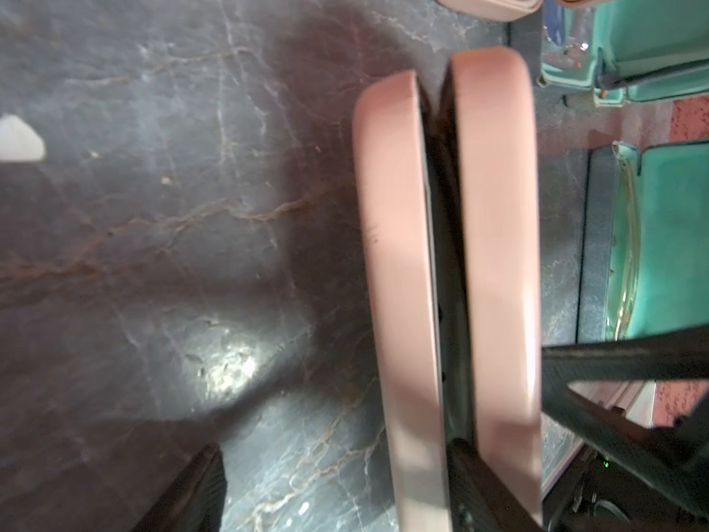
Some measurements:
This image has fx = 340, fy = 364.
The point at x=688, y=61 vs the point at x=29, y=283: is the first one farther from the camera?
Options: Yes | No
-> Yes
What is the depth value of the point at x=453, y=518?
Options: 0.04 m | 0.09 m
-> 0.09 m
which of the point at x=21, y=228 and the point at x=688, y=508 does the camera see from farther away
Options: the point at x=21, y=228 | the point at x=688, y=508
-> the point at x=688, y=508
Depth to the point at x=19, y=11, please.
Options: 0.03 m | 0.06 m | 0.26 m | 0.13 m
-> 0.06 m
